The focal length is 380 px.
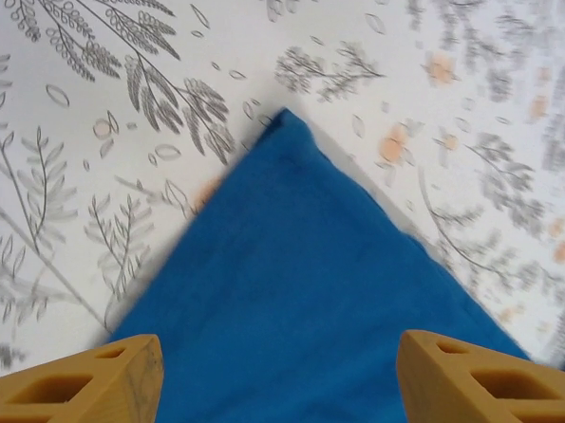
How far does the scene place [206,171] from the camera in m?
0.150

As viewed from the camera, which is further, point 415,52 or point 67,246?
point 415,52

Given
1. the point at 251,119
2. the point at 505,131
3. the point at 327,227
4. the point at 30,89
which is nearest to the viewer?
the point at 30,89

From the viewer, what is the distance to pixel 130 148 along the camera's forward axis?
0.135 metres

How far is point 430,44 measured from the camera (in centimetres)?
18.5

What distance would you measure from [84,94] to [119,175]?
0.030 metres

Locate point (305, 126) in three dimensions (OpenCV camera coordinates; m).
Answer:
(0.010, -0.036, 0.158)

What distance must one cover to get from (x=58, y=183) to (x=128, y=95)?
39mm

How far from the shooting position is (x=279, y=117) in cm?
15.8

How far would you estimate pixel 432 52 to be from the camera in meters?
0.187

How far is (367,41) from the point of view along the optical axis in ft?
0.552

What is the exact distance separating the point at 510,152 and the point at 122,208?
0.225 meters

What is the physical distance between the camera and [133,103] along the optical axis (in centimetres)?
13.2

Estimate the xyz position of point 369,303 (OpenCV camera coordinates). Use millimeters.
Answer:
(47, 50, 202)

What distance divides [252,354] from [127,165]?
0.104 m

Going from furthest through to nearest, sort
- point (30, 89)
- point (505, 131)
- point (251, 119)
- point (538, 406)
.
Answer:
point (505, 131), point (251, 119), point (30, 89), point (538, 406)

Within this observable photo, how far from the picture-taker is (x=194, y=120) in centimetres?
14.3

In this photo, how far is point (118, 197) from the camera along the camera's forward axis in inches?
5.39

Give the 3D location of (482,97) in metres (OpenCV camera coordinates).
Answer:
(0.112, -0.064, 0.211)

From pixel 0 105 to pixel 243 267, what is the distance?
0.105m

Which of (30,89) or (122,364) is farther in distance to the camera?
(30,89)

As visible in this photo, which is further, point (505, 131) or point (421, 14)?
point (505, 131)

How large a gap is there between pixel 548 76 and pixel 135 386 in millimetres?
276
